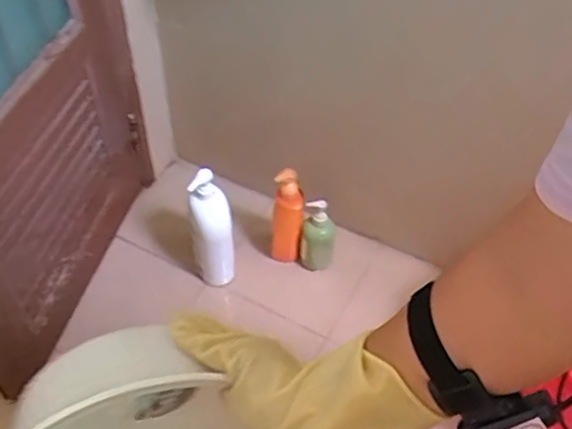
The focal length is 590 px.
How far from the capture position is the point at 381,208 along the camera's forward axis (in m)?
1.458

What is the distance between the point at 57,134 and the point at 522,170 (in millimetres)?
1038

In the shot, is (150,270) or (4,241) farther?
(150,270)

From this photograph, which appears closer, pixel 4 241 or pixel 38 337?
pixel 4 241

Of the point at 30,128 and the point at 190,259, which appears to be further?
the point at 190,259

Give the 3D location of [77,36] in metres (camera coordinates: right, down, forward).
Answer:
(-0.394, -0.335, 1.121)

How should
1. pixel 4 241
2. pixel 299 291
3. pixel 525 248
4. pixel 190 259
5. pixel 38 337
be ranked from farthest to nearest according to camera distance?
pixel 190 259 > pixel 299 291 > pixel 38 337 > pixel 4 241 > pixel 525 248

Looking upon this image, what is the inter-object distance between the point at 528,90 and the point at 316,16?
1.822ft

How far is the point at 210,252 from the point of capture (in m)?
1.308

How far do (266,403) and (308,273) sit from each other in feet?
2.966

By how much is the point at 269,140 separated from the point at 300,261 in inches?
18.86

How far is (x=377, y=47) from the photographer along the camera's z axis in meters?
1.263

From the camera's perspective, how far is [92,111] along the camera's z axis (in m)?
1.255

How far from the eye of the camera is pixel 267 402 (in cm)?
46.5

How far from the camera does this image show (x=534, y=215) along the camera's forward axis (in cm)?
36.7

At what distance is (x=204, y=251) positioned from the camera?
131.7cm

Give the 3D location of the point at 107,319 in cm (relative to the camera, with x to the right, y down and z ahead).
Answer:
(-37.9, 22.3, 125.9)

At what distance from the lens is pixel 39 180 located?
1101mm

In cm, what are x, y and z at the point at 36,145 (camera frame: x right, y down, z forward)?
(-44.7, -12.4, 106.7)

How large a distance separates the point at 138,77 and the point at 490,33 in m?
0.793

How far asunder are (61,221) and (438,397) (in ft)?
3.235

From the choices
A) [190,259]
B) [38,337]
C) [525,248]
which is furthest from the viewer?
[190,259]

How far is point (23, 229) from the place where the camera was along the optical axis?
1.071 meters
